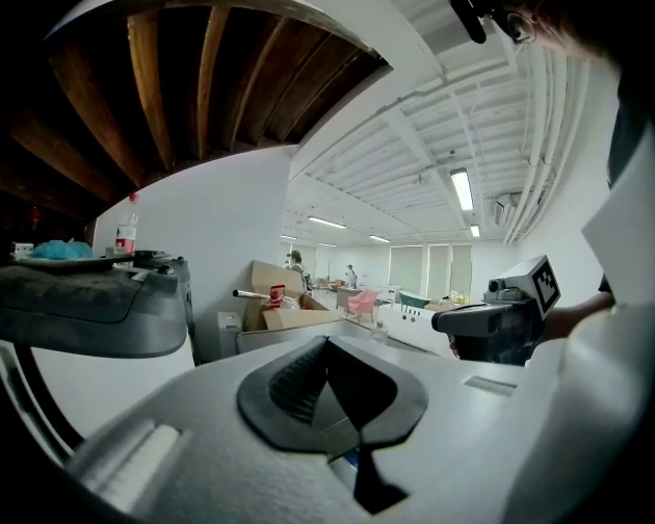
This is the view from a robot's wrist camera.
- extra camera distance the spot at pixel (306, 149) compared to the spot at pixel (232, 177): 0.9 feet
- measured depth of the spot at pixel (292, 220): 14.9 feet
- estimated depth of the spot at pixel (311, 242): 19.1 feet
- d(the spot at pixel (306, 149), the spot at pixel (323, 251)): 16.1 feet
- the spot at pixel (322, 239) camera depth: 18.9 feet
